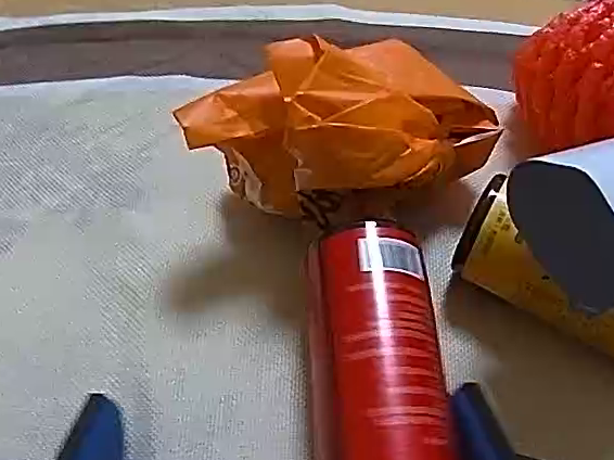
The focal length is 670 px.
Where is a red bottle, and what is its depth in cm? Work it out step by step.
Pixel: (378, 395)
Edge pixels: (311, 426), (448, 412)
Size in the image = √((448 - 311)² + (426 - 412)²) = 138 px
Real size ≈ 2.3 cm
Distance from the camera = focal length · real size / size in the image = 670 · 2.3 / 138 = 11.2 cm
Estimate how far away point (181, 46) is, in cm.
19.5
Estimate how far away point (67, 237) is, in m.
0.151
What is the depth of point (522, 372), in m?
0.128
